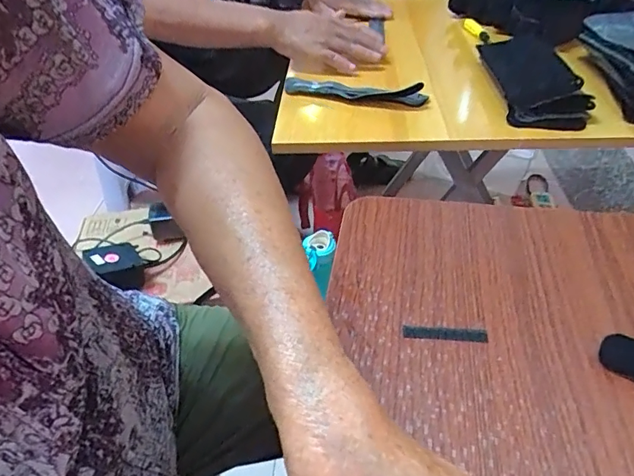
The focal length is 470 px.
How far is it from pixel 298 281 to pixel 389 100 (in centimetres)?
49.1

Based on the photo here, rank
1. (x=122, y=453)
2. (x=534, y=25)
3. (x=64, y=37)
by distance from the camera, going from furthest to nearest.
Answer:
(x=534, y=25)
(x=122, y=453)
(x=64, y=37)

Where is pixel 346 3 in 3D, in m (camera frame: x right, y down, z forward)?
(0.061, -0.483, 0.965)

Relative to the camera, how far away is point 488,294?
33.8cm

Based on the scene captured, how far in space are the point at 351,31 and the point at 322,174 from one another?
443mm

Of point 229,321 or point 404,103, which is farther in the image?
point 404,103

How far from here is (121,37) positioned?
0.748 feet

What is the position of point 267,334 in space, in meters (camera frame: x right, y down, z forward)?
(-0.021, 0.041, 0.199)

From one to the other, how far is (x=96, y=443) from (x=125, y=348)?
0.086 m

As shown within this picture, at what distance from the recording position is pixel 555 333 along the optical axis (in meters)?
0.310

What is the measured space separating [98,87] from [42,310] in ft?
0.353

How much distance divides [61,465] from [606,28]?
34.13 inches

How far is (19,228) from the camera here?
0.214m

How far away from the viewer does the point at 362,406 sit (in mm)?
182

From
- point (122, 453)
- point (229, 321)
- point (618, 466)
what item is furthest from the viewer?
point (229, 321)

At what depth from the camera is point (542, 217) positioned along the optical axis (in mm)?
398

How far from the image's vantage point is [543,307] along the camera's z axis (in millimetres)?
324

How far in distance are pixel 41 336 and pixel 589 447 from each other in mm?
285

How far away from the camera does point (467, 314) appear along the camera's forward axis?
0.327m

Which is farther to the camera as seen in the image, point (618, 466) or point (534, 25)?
point (534, 25)

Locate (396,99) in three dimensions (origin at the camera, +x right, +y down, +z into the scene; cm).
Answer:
(10.9, -18.9, 63.9)

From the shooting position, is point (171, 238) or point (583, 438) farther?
point (171, 238)

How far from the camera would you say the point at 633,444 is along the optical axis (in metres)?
0.254
